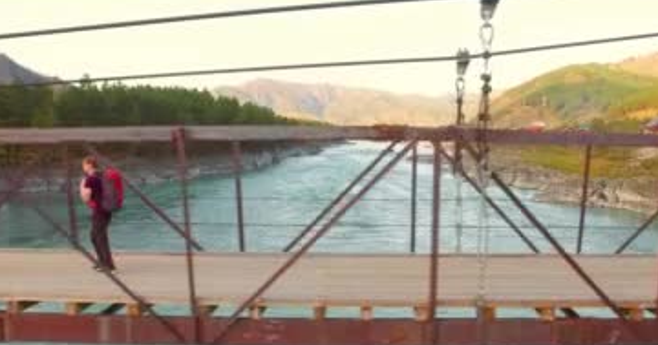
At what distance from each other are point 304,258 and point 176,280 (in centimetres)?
240

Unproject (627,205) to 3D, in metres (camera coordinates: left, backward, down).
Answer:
(-29.20, -51.10, 3.21)

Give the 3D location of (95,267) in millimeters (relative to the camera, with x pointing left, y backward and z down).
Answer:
(3778, -9208, 1573)

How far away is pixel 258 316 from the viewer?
741 centimetres

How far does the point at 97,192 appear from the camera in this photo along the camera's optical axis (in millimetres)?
9489

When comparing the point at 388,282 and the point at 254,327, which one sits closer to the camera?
the point at 254,327

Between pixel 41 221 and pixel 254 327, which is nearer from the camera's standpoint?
pixel 254 327

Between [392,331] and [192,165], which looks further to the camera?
[192,165]

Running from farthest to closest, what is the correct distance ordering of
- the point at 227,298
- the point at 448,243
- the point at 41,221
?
the point at 41,221 > the point at 448,243 > the point at 227,298

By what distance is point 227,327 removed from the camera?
7335mm

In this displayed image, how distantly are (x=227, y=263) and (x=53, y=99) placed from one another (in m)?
82.2

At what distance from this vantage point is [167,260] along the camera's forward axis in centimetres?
1056

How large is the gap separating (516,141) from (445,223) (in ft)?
100

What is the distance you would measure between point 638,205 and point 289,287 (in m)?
51.6

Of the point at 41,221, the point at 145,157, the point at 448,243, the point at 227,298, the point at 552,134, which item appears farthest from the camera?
the point at 145,157

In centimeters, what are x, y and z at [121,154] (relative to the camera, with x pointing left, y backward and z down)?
(2690, -7449, -219)

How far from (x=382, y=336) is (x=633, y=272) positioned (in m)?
4.97

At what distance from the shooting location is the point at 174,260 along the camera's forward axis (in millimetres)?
10524

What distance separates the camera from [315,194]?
5600cm

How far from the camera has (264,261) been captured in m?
10.2

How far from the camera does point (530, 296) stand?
7.56 meters

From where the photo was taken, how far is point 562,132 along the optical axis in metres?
6.51

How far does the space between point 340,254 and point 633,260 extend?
5.57 meters
